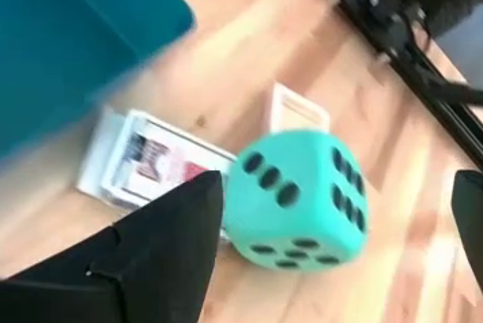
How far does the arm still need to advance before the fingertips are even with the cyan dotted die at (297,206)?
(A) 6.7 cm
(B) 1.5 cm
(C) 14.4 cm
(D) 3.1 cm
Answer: (C)
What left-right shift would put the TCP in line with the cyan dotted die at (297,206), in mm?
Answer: 15 mm left
